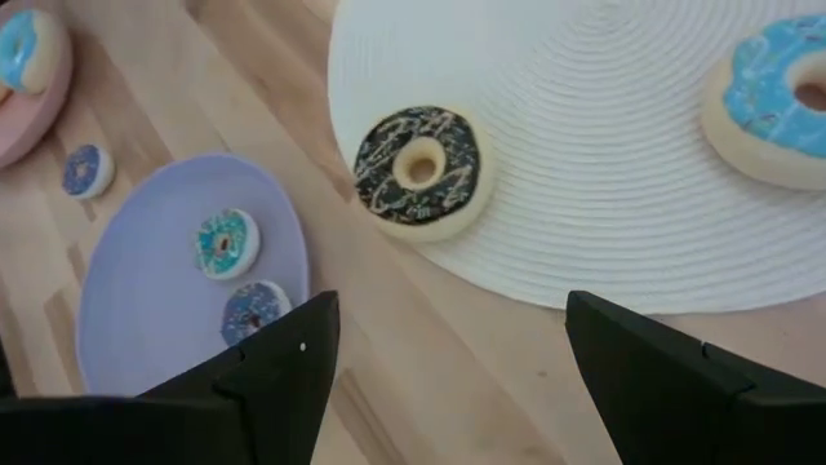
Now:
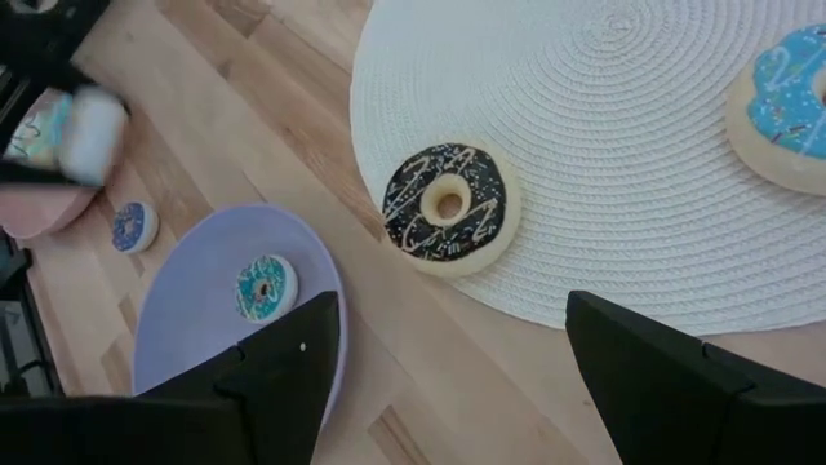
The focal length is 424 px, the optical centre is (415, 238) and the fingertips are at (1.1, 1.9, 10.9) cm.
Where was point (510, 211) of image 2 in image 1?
[483, 179]
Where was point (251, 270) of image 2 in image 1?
[211, 223]
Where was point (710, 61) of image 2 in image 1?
[693, 45]
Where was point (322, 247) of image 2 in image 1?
[287, 203]
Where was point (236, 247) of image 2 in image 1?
[196, 198]
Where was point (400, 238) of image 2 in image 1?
[370, 199]
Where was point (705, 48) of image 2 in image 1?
[689, 31]
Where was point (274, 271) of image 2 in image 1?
[236, 226]
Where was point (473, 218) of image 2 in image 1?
[446, 183]
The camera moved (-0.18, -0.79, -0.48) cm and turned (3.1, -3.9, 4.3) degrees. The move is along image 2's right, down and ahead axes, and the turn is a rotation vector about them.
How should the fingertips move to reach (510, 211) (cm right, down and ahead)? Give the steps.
Same point in image 1: (483, 179)
Lens distortion: small
Without the rotation = (483, 179) rotated by (-3.1, 3.9, -4.3) degrees = (509, 196)
Disparity in y = 196 − 211 = -15 px
Pixels from centre = 196 − 238 = -42 px
Depth = (focal length × move down − pixels from centre × move ahead) / disparity = (424 × (-0.79) − (-42) × (-0.48)) / (-15) = (-334.96 − 20.16) / (-15) = -355.12 / (-15) = 23.7 cm
Right of the camera = (x − centre x) × depth / focal length = (510 − 415) × 23.7 / 424 = 5.3 cm
Down from the camera = (y − centre y) × depth / focal length = (211 − 238) × 23.7 / 424 = -1.5 cm
From the fingertips = (right, down, depth) − fingertips = (5.3, -1.5, 23.7) − (1.1, 1.9, 10.9) = (4.2, -3.4, 12.8) cm
Would closing now pinch that exact spot? no
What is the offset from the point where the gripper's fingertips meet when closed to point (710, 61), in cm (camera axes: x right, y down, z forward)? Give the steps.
Same point in image 1: (693, 45)
Lens distortion: small
Without the rotation = (693, 45) rotated by (-3.1, 3.9, -4.3) degrees = (713, 42)
Disparity in y = 42 − 61 = -19 px
Pixels from centre = 42 − 238 = -196 px
Depth = (focal length × move down − pixels from centre × move ahead) / disparity = (424 × (-0.79) − (-196) × (-0.48)) / (-19) = (-334.96 − 94.08) / (-19) = -429.04 / (-19) = 22.6 cm
Right of the camera ≈ 16.0 cm
Down from the camera ≈ -9.6 cm
From the fingertips = (right, down, depth) − fingertips = (16.0, -9.6, 22.6) − (1.1, 1.9, 10.9) = (14.9, -11.5, 11.7) cm
Would closing now pinch that exact spot? no
